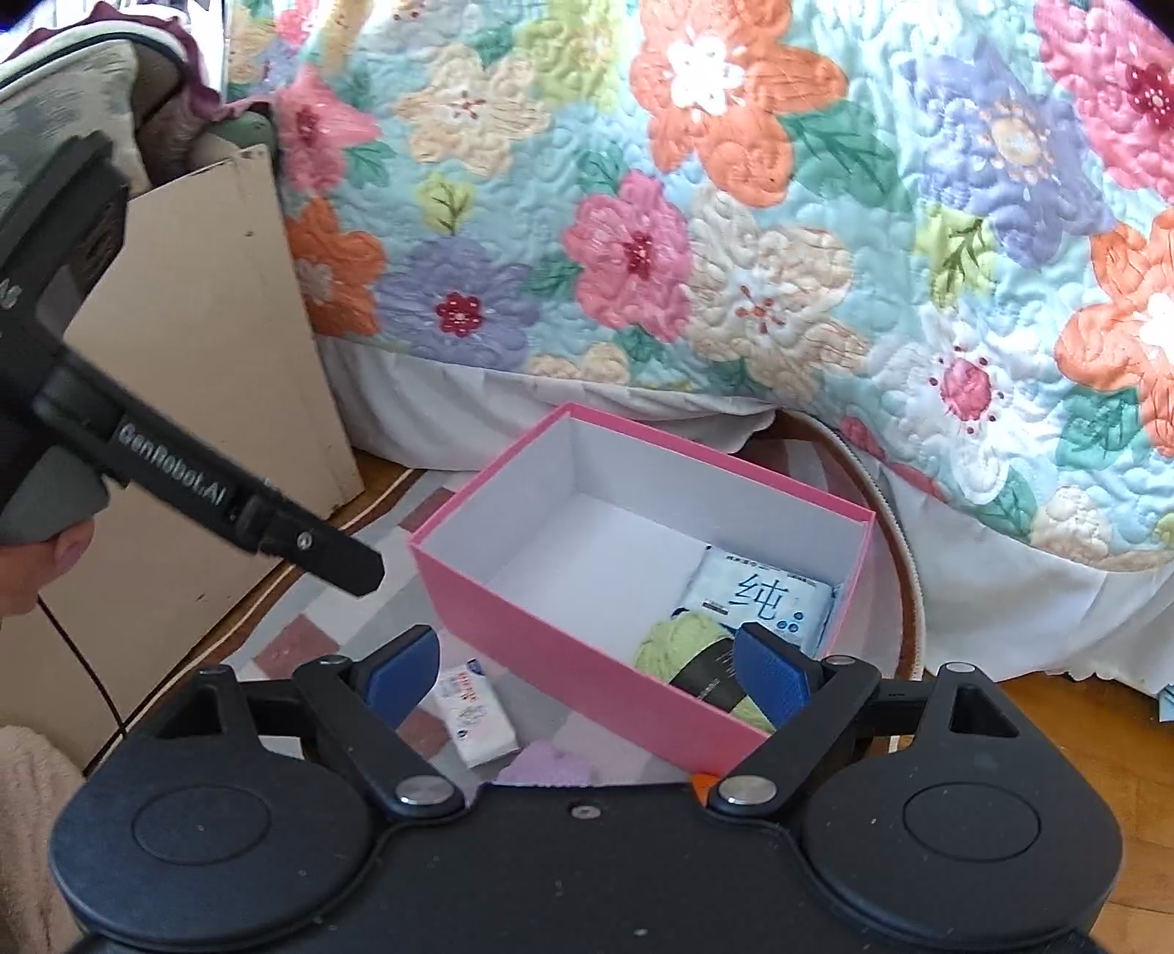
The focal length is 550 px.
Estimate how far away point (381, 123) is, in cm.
40.8
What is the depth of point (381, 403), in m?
0.562
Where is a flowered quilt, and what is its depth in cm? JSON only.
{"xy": [899, 220], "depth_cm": 26.6}
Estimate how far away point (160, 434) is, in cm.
10.1
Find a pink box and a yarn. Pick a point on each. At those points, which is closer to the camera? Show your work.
Pink box: pixel (577, 541), depth ~ 51.0 cm
Yarn: pixel (674, 641), depth ~ 35.0 cm
Compare the depths: 35.0 < 51.0
Answer: yarn
